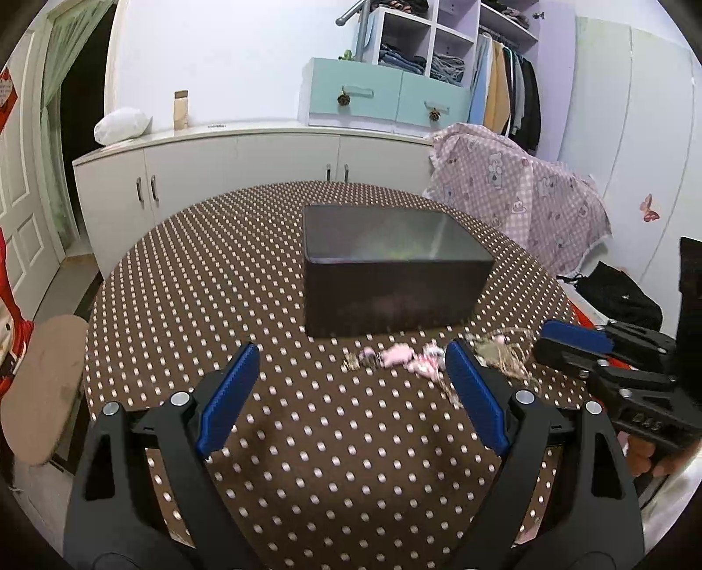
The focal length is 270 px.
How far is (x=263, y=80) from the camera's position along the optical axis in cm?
103.4

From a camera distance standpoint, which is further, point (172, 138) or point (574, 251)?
point (574, 251)

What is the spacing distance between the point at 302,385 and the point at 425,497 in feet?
0.332

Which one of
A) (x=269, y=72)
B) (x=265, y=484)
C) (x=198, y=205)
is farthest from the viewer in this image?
(x=269, y=72)

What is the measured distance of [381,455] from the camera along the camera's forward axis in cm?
12.4

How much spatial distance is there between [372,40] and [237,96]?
0.695 meters

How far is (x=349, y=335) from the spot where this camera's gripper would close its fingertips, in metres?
0.067

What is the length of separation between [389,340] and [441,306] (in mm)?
47

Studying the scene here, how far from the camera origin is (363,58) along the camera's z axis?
87.8 centimetres

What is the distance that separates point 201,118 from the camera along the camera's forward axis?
3.421 ft

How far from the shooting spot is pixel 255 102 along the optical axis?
3.567 feet

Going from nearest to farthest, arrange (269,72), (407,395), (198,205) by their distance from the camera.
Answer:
(407,395) < (198,205) < (269,72)

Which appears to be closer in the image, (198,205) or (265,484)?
(265,484)

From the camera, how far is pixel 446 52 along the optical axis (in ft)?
3.268

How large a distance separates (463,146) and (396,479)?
43.88 inches

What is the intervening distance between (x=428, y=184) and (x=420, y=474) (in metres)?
1.151

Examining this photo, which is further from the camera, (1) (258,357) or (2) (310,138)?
(2) (310,138)

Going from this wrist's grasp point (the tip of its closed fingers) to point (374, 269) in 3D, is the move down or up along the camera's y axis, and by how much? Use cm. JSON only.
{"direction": "up", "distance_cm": 3.6}

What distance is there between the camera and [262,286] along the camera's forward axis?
232mm

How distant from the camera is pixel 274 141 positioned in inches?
33.50

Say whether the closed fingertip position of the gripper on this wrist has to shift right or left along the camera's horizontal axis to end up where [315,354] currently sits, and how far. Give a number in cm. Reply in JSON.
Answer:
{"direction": "left", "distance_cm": 2.6}

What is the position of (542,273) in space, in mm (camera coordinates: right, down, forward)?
(263, 3, 309)

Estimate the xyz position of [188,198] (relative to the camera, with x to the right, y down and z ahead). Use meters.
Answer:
(-0.620, -0.272, 0.859)

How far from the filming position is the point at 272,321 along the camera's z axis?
0.654 ft

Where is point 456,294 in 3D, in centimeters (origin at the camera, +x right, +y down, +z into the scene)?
(7.8, 1.7, 19.4)

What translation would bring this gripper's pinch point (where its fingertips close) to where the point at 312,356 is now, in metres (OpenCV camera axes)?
(-0.028, 0.023, 0.047)

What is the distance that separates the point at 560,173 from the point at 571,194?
11.7 centimetres
